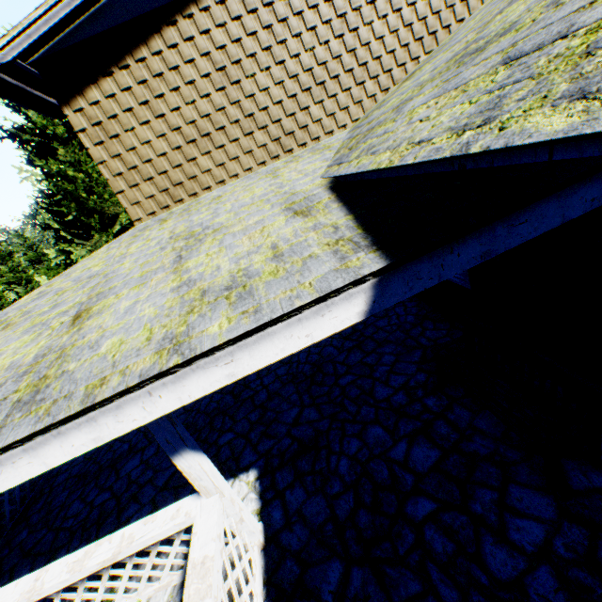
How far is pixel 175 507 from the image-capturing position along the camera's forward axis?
132 inches

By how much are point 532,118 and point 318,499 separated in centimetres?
434

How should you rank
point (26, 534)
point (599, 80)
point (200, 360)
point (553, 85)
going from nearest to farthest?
point (599, 80), point (553, 85), point (200, 360), point (26, 534)

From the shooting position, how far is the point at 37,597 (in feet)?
10.3

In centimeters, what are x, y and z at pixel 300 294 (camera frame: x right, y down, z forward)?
(0, -4, 210)

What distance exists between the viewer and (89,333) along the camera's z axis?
285 centimetres

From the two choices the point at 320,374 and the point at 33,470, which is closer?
the point at 33,470

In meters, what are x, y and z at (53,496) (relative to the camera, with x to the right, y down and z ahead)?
(-5.07, 3.99, 6.16)

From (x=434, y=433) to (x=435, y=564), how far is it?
148 cm

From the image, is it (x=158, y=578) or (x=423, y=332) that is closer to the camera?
(x=158, y=578)

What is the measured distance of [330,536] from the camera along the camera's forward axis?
3488mm

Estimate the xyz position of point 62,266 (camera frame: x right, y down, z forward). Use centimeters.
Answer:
(-1259, -181, 1590)

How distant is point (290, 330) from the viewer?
7.08 ft

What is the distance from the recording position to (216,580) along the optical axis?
102 inches

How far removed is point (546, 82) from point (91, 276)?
17.2ft

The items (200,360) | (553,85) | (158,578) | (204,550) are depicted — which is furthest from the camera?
(158,578)

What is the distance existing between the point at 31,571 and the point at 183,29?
9.40 m

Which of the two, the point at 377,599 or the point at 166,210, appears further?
the point at 166,210

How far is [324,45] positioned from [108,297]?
611 cm

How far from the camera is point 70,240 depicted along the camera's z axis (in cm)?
1702

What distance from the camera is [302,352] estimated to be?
7.13 meters

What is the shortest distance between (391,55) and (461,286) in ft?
16.2

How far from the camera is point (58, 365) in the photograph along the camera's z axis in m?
2.55
